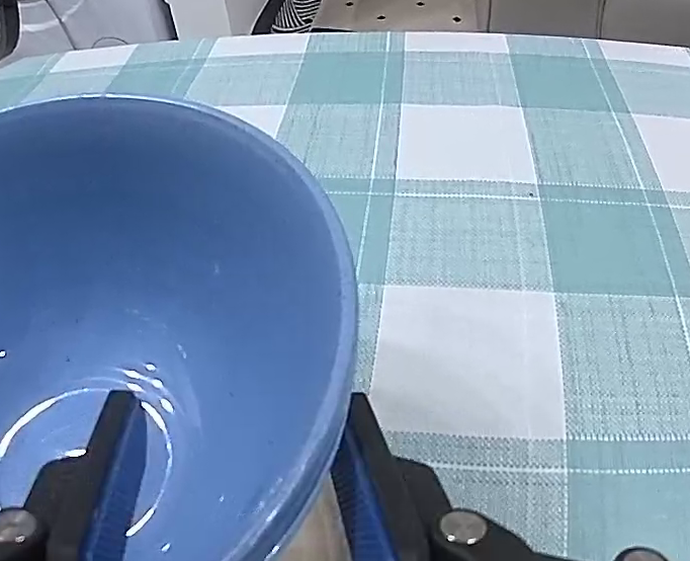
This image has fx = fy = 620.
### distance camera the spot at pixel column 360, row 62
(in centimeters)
42.4 cm

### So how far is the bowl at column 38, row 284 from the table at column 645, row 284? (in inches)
10.1 in

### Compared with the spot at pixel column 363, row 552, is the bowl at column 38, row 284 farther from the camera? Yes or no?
Yes

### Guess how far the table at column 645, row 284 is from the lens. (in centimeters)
26.7 cm

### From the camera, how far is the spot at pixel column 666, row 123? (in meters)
0.352 m

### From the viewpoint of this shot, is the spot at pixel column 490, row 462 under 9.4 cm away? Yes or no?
No

